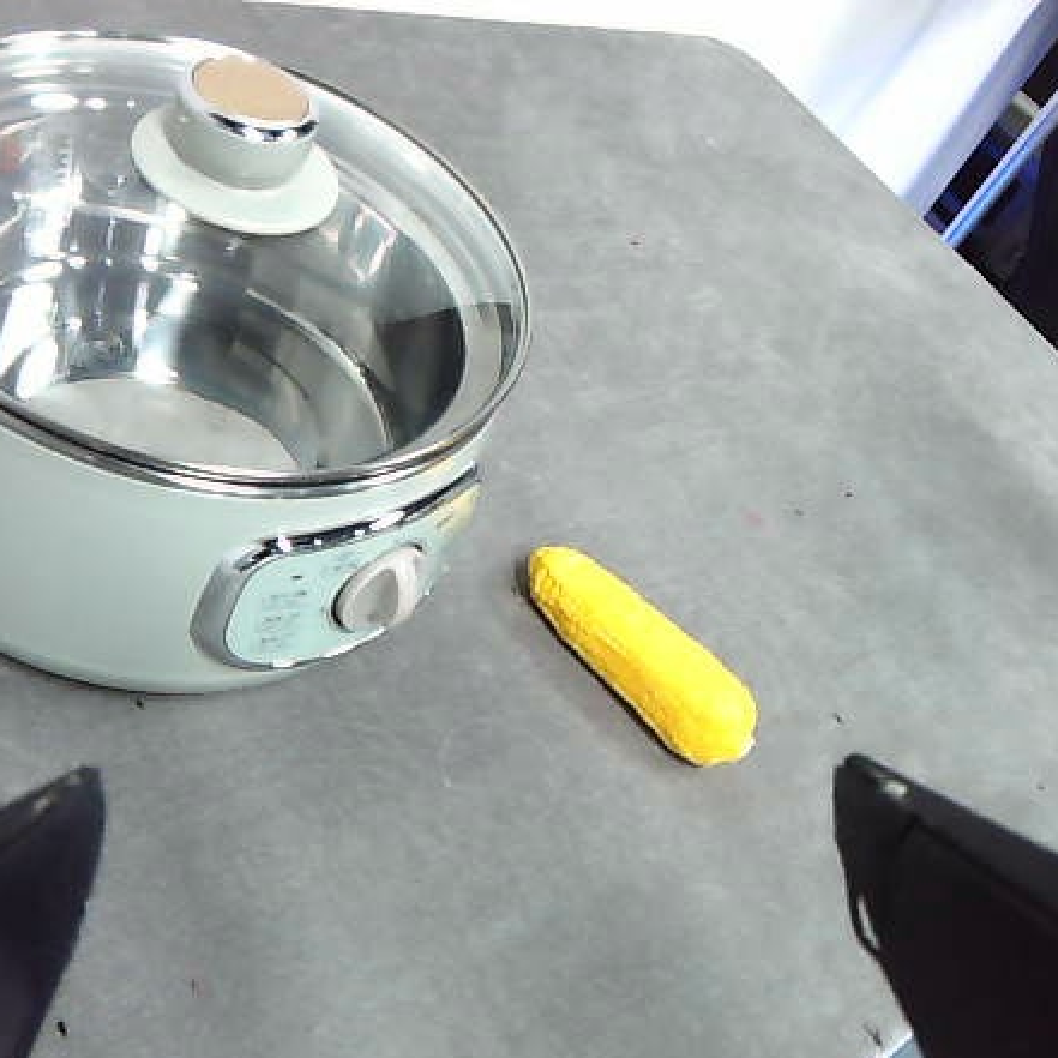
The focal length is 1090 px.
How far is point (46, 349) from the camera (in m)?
0.48
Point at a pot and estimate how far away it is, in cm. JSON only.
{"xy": [178, 334], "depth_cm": 50.5}
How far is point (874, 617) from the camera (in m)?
0.62
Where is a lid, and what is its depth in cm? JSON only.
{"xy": [94, 305], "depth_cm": 48.0}
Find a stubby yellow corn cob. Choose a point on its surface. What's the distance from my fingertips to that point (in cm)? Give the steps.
Where the fingertips would meet: pixel (470, 797), depth: about 13.3 cm
Stubby yellow corn cob: pixel (670, 677), depth: about 49.1 cm
Ahead = object depth - fingertip depth = 49.1 - 13.3 = 35.8 cm
Right of the fingertips: about 9.0 cm
Down from the fingertips: about 1.8 cm
Straight-line distance = sqrt(ahead^2 + right^2 + down^2) = sqrt(35.8^2 + 9.0^2 + 1.8^2) = 37.0 cm
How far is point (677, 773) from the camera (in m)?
0.50
